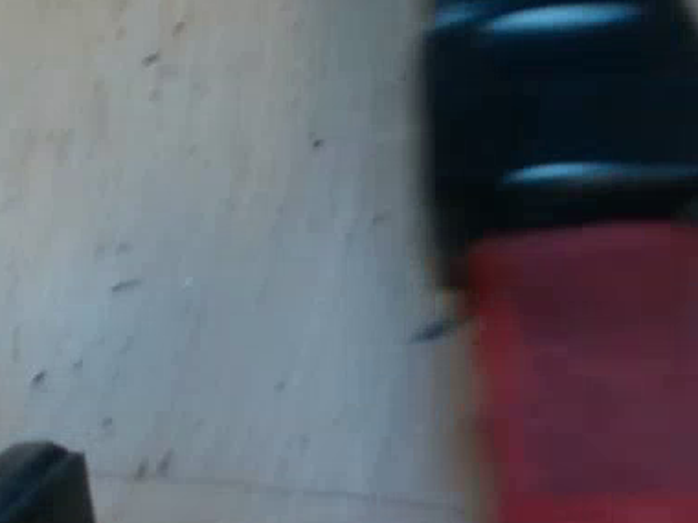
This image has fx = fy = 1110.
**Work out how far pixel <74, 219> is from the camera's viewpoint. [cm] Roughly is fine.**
Depth: 25cm.

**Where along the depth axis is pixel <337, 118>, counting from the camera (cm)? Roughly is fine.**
That's 25cm.

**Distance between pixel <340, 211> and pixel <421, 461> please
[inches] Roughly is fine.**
Somewhere around 2in.

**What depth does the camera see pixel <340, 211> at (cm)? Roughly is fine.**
Around 25cm.

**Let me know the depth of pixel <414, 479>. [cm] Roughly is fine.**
It's about 23cm away.

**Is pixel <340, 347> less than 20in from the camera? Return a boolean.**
True

